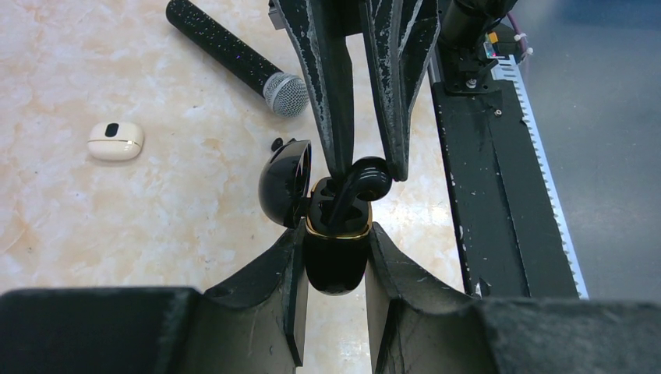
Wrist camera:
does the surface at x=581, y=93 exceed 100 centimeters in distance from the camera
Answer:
No
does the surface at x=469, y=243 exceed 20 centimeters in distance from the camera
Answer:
Yes
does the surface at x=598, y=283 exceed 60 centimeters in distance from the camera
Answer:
No
